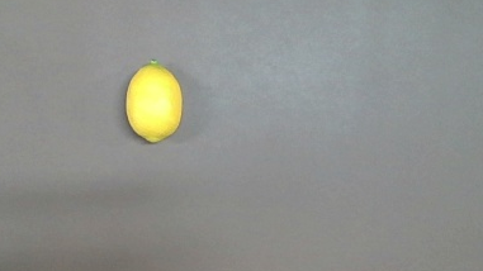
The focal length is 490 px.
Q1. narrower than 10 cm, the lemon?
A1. yes

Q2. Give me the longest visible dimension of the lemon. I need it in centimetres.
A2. Measured end to end, the lemon is approximately 9.5 cm.

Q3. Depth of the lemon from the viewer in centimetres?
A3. From the lens, the lemon is about 54.3 cm away.

